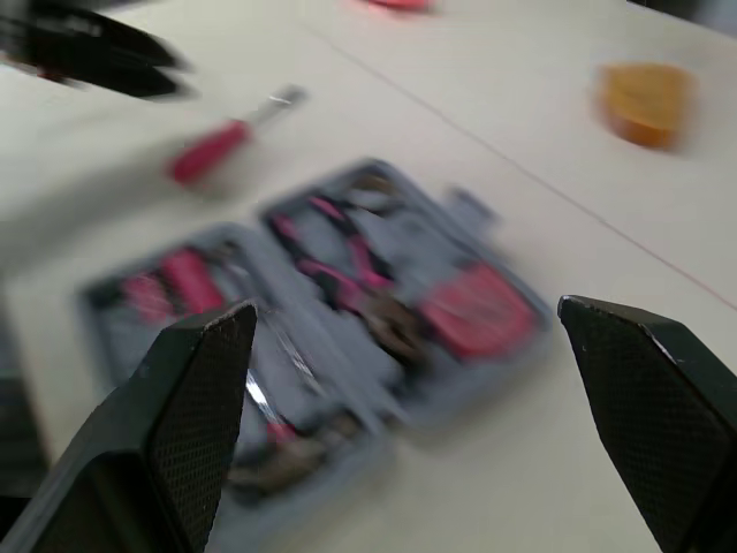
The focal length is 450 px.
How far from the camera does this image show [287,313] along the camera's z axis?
0.914ft

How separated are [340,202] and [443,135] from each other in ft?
0.450

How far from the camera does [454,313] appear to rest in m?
0.268

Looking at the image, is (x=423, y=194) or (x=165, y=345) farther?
(x=423, y=194)

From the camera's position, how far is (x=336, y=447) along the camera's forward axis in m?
0.228

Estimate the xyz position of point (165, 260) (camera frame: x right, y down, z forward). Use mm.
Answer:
(-139, -11, 307)

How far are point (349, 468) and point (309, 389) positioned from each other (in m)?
0.049

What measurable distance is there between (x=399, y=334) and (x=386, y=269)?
5.3cm

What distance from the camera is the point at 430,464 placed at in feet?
0.753

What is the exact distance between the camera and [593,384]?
0.087 m

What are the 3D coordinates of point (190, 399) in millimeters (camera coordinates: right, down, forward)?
(-26, 18, 66)

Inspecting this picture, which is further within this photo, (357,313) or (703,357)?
(357,313)

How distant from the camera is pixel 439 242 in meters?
0.317

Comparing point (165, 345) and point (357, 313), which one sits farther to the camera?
point (357, 313)

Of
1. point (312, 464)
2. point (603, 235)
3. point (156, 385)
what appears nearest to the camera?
point (156, 385)

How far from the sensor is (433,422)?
0.238 metres

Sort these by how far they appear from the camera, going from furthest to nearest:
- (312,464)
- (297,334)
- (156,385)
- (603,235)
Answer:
(603,235) > (297,334) > (312,464) > (156,385)

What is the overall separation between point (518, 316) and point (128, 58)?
0.314m

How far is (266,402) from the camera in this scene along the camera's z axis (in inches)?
9.67

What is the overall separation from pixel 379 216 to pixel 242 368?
256 millimetres

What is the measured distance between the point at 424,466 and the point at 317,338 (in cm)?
9.2

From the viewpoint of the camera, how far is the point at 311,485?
0.216 m

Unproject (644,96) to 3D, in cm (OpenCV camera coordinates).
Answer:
(26.9, -17.7, 43.4)
